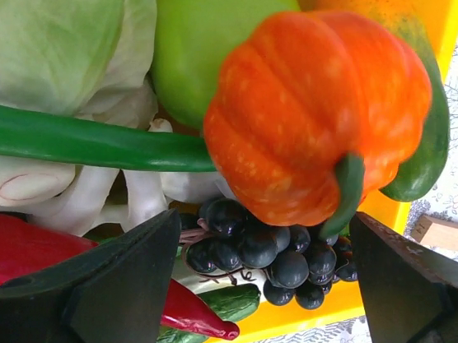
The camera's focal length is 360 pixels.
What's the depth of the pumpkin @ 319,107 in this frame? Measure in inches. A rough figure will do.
Approx. 4 inches
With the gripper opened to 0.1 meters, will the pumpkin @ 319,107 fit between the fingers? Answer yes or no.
Yes
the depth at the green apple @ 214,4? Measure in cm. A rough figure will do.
Approx. 14 centimeters
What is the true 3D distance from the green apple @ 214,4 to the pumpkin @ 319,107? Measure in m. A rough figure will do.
Approx. 0.07 meters
